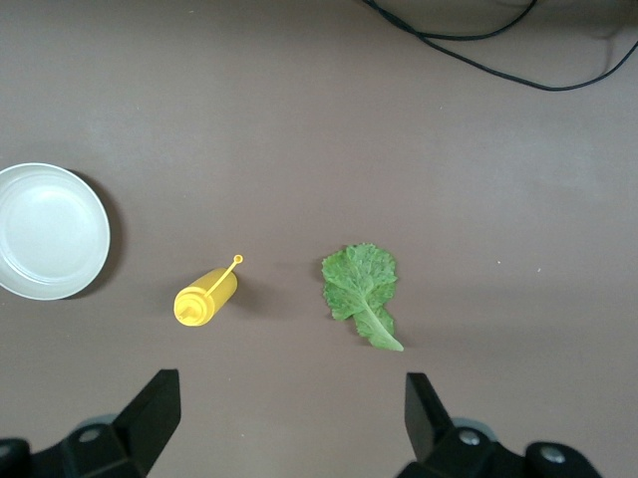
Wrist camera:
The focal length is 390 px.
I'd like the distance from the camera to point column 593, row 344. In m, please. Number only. 0.608
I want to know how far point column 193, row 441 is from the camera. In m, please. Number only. 0.618
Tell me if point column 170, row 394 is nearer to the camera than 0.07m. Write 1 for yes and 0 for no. 0
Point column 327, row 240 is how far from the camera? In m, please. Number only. 0.584
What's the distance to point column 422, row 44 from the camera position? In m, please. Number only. 0.552
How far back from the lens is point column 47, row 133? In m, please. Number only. 0.559
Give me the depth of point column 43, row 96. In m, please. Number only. 0.552
